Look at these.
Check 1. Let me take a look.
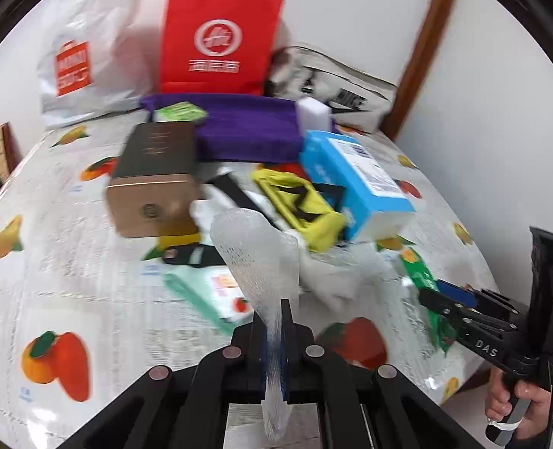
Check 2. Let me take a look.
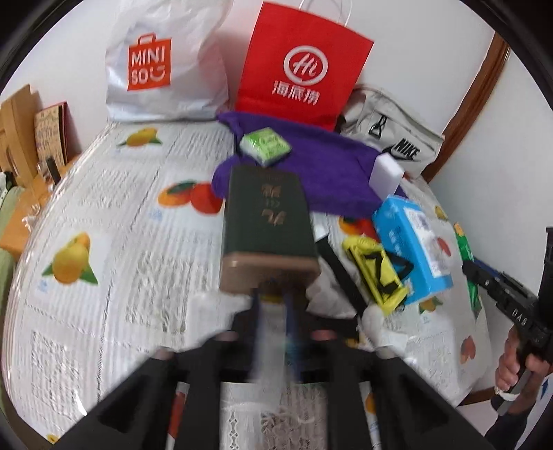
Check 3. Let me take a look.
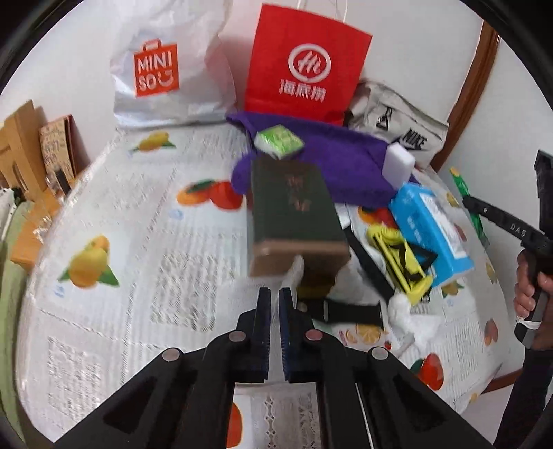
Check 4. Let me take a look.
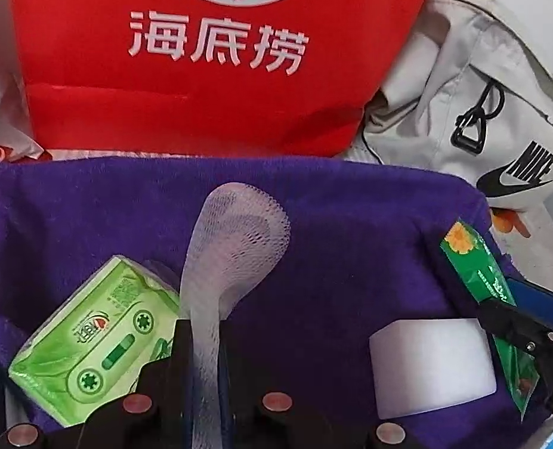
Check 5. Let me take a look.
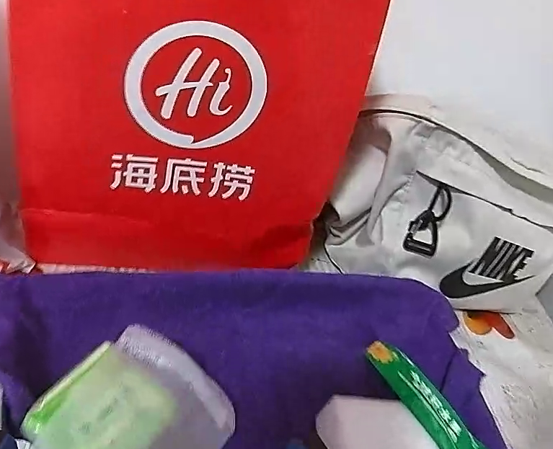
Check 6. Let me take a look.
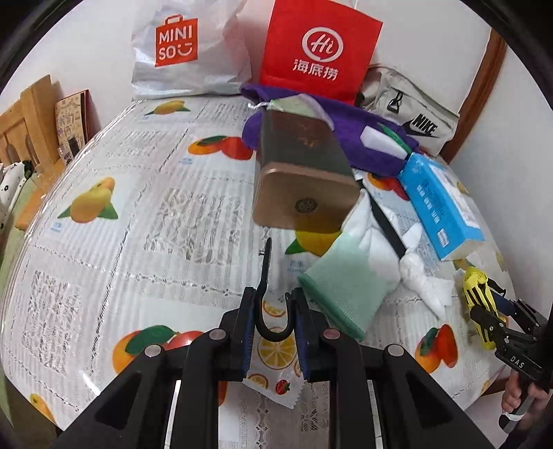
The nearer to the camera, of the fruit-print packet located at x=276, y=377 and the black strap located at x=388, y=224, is the fruit-print packet.
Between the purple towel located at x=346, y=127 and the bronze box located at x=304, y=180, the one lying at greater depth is the purple towel.
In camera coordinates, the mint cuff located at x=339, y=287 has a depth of 150 millimeters.
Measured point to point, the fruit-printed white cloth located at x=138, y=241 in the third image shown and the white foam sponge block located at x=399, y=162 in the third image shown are 396 millimeters apart.
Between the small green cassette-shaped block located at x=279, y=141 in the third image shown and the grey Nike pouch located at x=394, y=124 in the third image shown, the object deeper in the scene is the grey Nike pouch.
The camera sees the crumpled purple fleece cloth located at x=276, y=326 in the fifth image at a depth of 327 millimeters.
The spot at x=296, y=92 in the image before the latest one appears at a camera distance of 277 millimeters.
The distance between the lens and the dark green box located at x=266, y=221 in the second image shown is 176 millimeters.
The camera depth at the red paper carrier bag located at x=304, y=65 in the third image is 307 millimeters.
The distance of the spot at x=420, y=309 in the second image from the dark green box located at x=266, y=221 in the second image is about 268 millimeters.
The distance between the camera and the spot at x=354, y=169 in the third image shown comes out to 357 millimeters.
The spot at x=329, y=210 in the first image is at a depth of 262 millimeters.
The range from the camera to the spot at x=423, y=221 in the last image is 245 millimeters.
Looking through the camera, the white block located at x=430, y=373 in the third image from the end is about 168 millimeters away.
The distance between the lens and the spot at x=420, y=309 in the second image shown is 252 millimeters.
